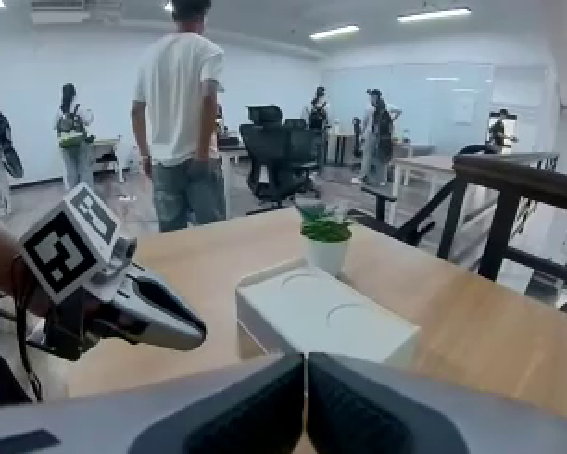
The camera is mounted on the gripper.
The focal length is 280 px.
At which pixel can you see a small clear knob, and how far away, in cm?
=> Small clear knob not visible
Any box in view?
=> Yes
